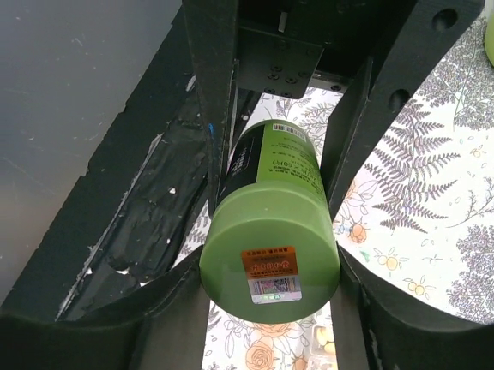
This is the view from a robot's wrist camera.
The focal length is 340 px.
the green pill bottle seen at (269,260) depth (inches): 4.4
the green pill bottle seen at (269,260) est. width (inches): 1.8
